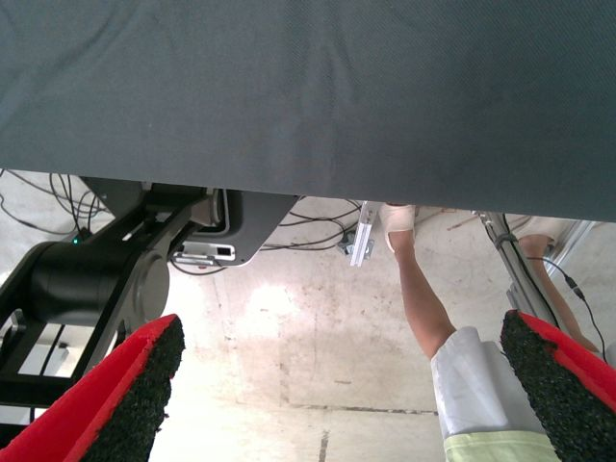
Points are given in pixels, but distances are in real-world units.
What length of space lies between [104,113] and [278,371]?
2092 millimetres

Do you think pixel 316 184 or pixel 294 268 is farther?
pixel 294 268

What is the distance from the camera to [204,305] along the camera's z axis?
179.1cm

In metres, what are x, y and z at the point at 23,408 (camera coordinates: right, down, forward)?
(-0.330, 0.196, 0.421)

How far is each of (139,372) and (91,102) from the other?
18.6 centimetres

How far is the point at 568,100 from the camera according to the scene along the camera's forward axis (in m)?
0.189

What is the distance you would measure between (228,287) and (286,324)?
1.184ft

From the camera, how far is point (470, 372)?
800mm

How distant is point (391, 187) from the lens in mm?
230

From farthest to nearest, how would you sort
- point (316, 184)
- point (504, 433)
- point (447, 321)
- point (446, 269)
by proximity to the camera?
point (446, 269) → point (447, 321) → point (504, 433) → point (316, 184)

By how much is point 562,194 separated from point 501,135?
61 mm

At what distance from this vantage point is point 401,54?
0.181 metres

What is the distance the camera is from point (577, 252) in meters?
1.352

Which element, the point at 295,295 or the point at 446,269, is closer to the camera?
the point at 446,269

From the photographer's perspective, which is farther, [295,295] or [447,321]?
[295,295]

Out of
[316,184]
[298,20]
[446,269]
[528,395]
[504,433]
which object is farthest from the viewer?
[446,269]

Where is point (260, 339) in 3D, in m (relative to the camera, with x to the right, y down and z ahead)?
(-0.264, 0.528, 1.939)

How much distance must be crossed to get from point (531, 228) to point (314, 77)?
4.291ft

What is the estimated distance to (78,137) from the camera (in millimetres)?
216

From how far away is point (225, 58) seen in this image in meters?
0.186

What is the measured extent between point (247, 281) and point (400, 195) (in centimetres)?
148.4

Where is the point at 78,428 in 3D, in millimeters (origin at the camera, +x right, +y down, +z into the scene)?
(-39, 32, 62)

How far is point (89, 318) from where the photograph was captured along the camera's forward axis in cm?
50.9
